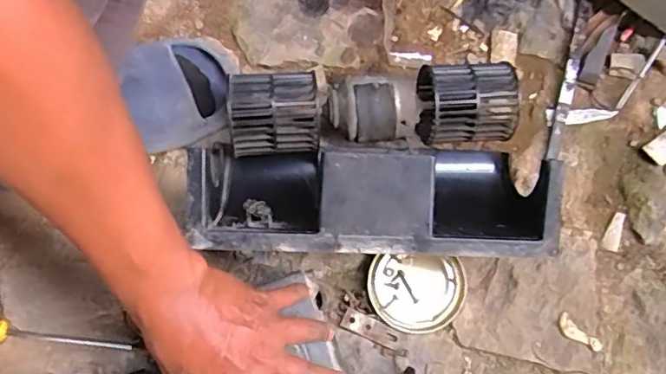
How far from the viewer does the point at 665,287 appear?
61.1 centimetres

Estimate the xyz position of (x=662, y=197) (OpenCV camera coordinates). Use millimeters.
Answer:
(361, 12, 622)

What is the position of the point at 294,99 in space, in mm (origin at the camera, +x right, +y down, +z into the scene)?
(-38, -85, 552)

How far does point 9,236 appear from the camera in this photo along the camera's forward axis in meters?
0.62

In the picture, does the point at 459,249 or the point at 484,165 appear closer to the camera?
the point at 459,249

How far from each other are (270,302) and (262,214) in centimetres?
12.7

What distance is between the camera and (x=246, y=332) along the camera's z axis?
415mm

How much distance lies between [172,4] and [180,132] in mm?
170

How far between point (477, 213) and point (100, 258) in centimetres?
38.1

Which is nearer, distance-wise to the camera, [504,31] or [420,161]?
[420,161]

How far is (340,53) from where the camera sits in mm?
658

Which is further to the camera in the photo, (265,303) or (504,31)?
(504,31)

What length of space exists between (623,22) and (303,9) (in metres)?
0.37

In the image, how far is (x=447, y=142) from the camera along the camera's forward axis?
0.63 meters

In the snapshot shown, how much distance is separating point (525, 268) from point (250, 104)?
34.3 centimetres

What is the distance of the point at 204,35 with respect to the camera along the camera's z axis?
0.67 metres

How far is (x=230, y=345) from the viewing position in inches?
16.03

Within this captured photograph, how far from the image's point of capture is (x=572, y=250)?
626 millimetres

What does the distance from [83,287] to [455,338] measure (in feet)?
1.33

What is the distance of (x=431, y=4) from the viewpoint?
674 mm

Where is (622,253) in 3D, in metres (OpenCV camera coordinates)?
(0.319, 0.073, 0.625)

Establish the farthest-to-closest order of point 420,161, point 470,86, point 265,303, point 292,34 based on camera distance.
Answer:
point 292,34
point 470,86
point 420,161
point 265,303

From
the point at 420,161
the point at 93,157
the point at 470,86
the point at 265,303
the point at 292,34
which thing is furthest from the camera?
the point at 292,34
